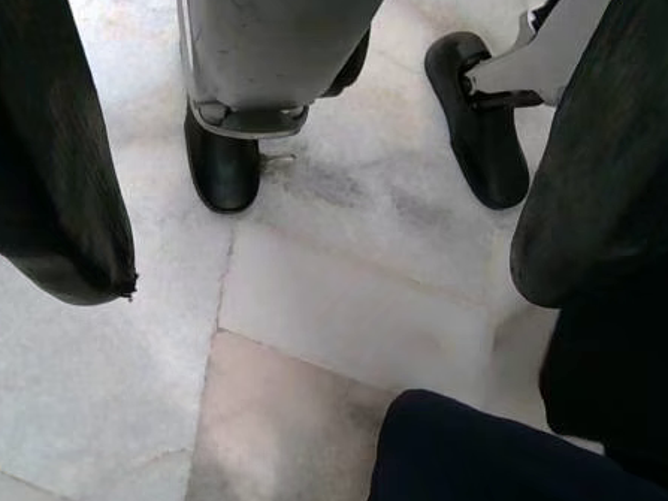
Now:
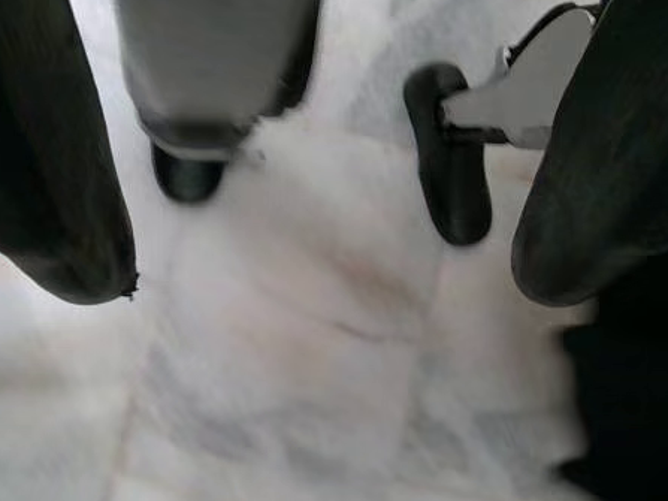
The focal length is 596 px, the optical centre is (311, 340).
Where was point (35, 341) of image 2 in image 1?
[150, 85]
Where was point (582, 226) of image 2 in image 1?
on the gripper
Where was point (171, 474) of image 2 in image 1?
[283, 212]
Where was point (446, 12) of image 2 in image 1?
out of view
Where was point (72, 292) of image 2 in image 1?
on the gripper
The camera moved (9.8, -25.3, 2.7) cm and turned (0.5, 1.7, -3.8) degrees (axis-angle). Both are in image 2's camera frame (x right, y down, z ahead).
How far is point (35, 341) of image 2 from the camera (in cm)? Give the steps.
Match in image 1: (150, 85)
Lens distortion: small
Corrected for the turn = (150, 85) rotated by (-0.5, -1.7, 3.8) degrees = (149, 78)
Parallax in y = 78 - 341 = -263 px
Pixels from centre = 78 - 340 = -262 px
Depth = (focal length × move down - pixels from centre × move ahead) / parallax = (596 × (-25.3) - (-262) × 2.7) / (-263) = (-15078.8 - (-707.4)) / (-263) = -14371.4 / (-263) = 54.6 cm
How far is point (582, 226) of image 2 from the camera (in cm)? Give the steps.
Match in image 1: it moves with the camera, so can't triangulate
Depth by eye ≈ 8.0 cm
